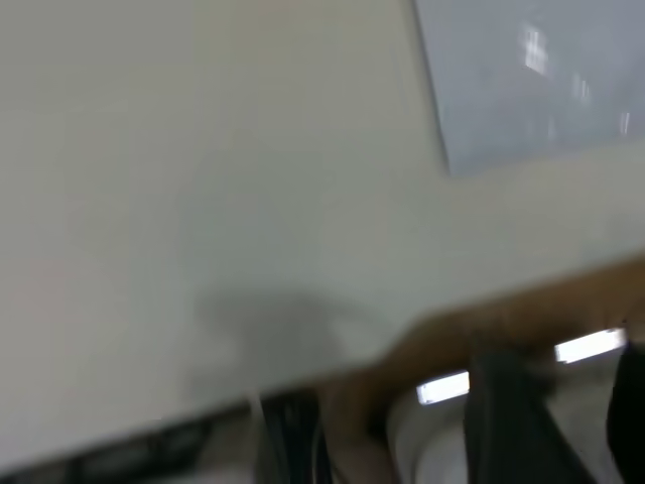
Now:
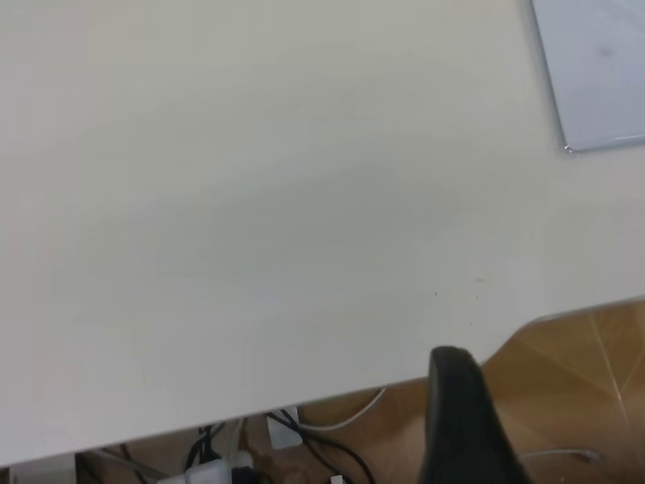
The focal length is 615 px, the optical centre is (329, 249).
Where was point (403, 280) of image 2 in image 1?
[307, 299]
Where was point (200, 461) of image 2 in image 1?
hidden
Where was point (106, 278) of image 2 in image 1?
[16, 319]
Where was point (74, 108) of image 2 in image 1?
out of view
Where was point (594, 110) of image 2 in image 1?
[469, 126]
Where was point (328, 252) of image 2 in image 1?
[235, 277]
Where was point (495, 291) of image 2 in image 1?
[387, 303]
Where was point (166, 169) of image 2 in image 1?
[61, 202]
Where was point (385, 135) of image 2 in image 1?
[281, 157]
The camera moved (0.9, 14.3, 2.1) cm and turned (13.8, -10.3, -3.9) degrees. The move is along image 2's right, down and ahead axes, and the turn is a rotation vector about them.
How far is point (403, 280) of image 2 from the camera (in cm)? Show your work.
Match in image 1: (307, 299)
Lens distortion: small
With the camera's turn undone = (307, 299) rotated by (-13.8, 10.3, 3.9) degrees = (411, 458)
Parallax in y = 458 - 280 = 178 px
Pixels from centre = 458 - 249 = 209 px
Depth = (focal length × move down - pixels from centre × move ahead) / parallax = (615 × 14.3 - 209 × 2.1) / 178 = (8794.5 - 438.9) / 178 = 8355.6 / 178 = 46.9 cm
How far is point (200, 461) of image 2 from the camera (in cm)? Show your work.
Match in image 1: hidden, so can't triangulate
Estimated depth ≈ 119.2 cm
